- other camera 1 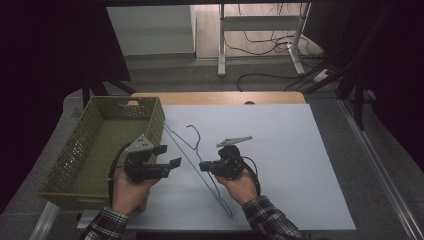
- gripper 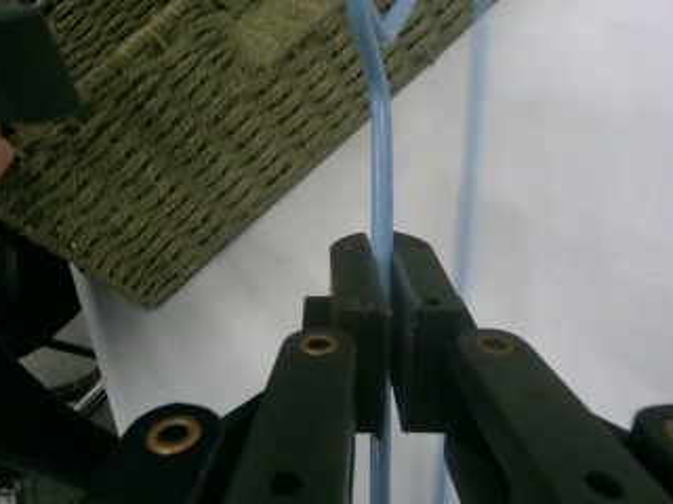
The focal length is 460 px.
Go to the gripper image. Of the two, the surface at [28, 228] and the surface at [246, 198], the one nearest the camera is the surface at [28, 228].
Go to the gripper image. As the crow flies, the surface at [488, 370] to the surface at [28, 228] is 239 mm.
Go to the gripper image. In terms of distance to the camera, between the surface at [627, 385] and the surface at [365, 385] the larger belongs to the surface at [627, 385].
